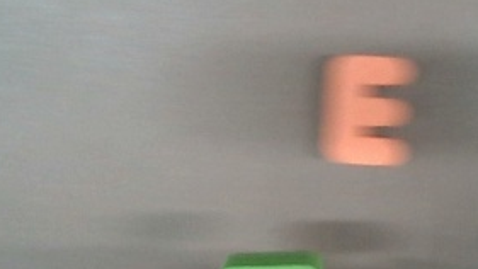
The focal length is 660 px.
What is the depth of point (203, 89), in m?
0.195
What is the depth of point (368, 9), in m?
0.195
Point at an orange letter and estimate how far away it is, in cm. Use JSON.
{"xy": [354, 114], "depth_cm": 18.9}
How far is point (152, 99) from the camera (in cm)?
19.5
